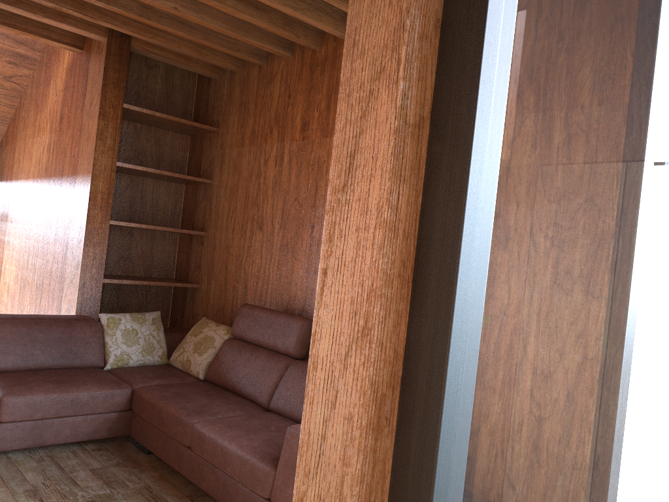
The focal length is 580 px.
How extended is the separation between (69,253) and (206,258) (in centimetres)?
89

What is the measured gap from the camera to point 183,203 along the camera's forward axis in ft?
14.7

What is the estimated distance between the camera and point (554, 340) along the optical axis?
1.81 ft

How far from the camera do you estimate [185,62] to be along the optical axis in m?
4.01

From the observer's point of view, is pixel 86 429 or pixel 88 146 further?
pixel 88 146

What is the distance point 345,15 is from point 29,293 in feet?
10.3

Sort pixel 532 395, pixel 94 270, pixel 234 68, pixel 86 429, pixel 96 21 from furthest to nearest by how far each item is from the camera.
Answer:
pixel 234 68, pixel 94 270, pixel 96 21, pixel 86 429, pixel 532 395

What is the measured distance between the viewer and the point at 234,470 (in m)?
2.28

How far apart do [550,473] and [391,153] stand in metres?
0.35

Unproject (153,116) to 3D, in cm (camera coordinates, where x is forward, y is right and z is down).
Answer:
(389, -128, -93)

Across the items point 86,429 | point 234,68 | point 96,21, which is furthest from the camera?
point 234,68

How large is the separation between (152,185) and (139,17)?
139 centimetres

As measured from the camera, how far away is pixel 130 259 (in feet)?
14.0

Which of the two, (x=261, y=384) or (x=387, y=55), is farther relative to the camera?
(x=261, y=384)

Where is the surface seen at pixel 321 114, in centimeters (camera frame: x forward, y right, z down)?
(335, -13, -81)

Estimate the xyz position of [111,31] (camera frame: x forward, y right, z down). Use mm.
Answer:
(3636, -1460, -1397)

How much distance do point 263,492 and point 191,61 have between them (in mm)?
3022

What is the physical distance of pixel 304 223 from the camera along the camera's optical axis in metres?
3.37

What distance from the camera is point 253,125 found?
3855 millimetres

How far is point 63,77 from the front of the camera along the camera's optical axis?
423 centimetres

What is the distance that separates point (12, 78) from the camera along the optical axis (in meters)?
4.87

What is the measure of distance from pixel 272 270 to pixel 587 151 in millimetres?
3091

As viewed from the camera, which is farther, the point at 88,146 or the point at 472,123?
the point at 88,146
